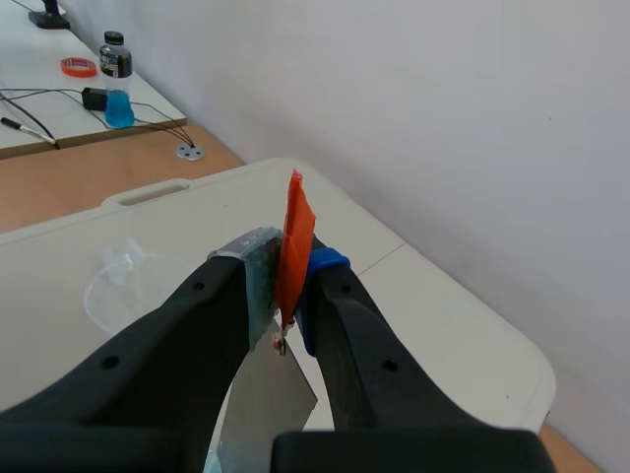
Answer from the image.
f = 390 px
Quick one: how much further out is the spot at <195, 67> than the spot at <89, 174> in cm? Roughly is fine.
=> 20 centimetres
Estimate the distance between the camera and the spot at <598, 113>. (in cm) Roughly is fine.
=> 51 centimetres
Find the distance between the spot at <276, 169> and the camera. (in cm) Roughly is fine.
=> 67 centimetres
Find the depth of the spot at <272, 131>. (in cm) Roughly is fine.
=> 94 centimetres
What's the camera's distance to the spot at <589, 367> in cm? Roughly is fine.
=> 63 centimetres
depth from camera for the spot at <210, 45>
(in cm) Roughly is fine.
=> 98 centimetres
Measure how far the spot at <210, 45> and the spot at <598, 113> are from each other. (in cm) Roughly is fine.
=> 87 centimetres
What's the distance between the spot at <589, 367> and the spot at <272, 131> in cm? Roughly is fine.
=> 80 centimetres
